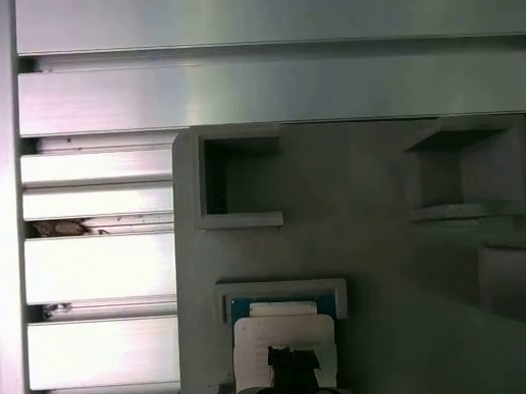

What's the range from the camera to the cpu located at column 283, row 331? roughly 0.17m
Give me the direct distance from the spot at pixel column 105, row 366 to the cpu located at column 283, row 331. roughly 0.09m
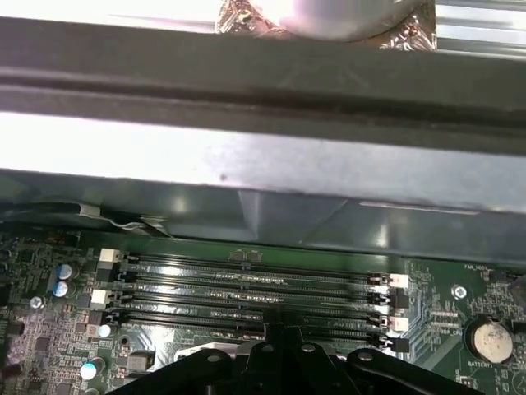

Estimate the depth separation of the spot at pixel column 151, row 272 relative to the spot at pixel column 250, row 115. roughly 0.14m
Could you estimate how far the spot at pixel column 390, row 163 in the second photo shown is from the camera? roughly 0.04m
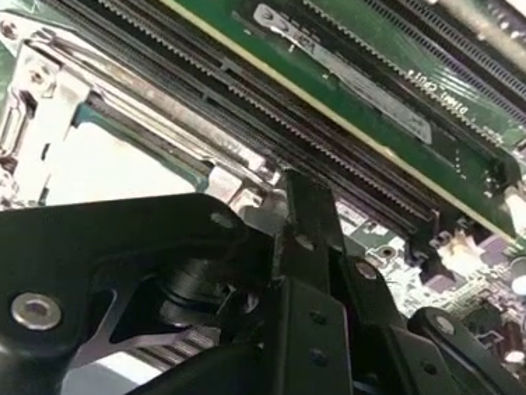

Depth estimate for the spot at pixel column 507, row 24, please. roughly 0.13m
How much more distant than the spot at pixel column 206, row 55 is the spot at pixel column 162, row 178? roughly 0.02m
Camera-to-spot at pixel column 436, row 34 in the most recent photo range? roughly 0.12m
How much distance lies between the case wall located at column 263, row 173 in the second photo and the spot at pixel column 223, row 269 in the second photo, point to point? roughly 0.15m
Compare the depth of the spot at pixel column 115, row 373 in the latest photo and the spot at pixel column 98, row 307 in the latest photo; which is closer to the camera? the spot at pixel column 98, row 307 in the latest photo
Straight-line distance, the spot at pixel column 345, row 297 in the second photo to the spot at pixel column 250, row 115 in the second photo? roughly 0.16m
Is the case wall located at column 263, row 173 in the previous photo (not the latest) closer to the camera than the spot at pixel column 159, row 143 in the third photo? yes
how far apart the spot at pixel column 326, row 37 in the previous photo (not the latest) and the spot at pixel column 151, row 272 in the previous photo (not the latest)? roughly 0.20m
